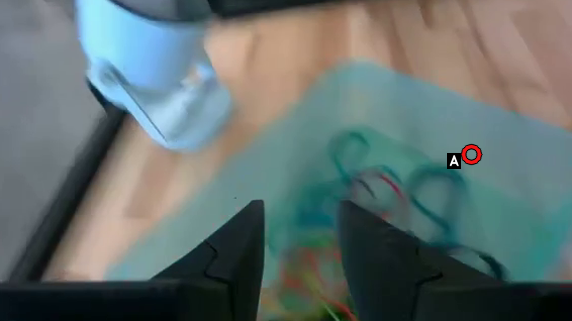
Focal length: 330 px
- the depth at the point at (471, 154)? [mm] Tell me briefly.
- 255mm or so.
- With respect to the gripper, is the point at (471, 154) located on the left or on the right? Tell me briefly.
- The point at (471, 154)? right.
